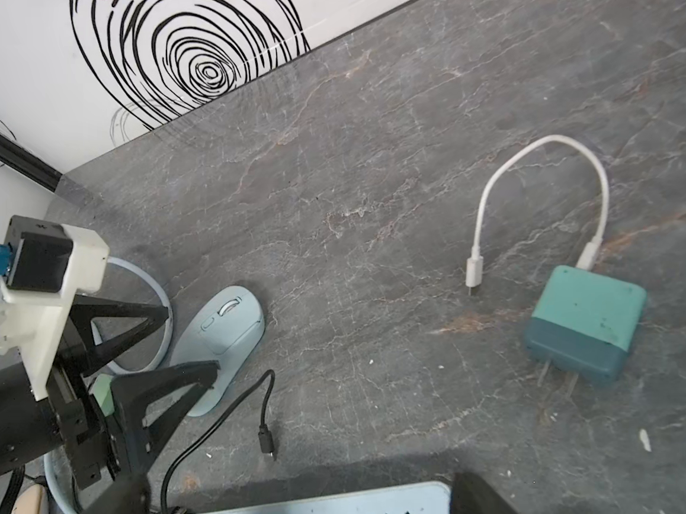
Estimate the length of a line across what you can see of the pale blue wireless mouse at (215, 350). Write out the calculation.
True size ≈ 5.5 cm
Edge pixels: (185, 329), (240, 367)
Size in the image = √((240 − 185)² + (367 − 329)²) = 67 px
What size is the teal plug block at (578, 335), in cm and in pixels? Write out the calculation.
True size ≈ 4.9 cm
Edge pixels: (565, 369), (604, 275)
Size in the image = √((604 − 565)² + (369 − 275)²) = 102 px
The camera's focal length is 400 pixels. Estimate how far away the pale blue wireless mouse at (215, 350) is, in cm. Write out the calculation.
Depth = focal length × true size / size in the image = 400 × 5.5 / 67 = 32.8 cm
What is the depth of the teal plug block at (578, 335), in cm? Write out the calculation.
Depth = focal length × true size / size in the image = 400 × 4.9 / 102 = 19.2 cm
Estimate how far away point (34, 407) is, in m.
0.233
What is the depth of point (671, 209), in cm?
21.9
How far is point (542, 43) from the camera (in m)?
0.305
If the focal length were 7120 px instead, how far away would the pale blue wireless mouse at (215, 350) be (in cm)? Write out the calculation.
Depth = focal length × true size / size in the image = 7120 × 5.5 / 67 = 584.5 cm
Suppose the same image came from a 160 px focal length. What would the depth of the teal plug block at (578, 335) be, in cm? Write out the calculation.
Depth = focal length × true size / size in the image = 160 × 4.9 / 102 = 7.7 cm
